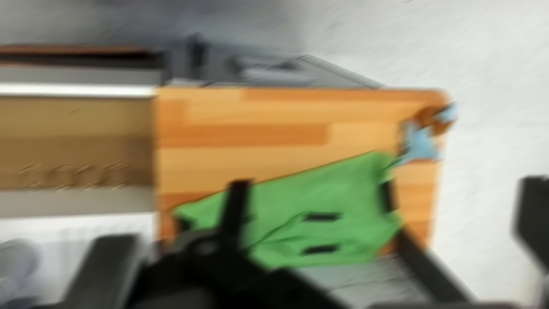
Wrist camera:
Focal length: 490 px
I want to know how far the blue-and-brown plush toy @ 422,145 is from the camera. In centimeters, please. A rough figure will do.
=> 62
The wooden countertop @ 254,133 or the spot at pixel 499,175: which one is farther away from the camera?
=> spot at pixel 499,175
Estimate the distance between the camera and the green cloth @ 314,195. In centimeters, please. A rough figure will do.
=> 63
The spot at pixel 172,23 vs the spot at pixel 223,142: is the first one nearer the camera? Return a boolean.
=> False
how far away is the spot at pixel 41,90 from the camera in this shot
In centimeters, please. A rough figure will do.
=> 58
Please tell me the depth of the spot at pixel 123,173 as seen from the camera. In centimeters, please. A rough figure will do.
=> 71
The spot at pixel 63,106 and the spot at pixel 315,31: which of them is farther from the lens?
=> spot at pixel 315,31
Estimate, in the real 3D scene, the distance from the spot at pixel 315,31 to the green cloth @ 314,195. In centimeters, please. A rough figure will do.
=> 60
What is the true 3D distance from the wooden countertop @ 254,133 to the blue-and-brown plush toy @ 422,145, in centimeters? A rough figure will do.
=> 22
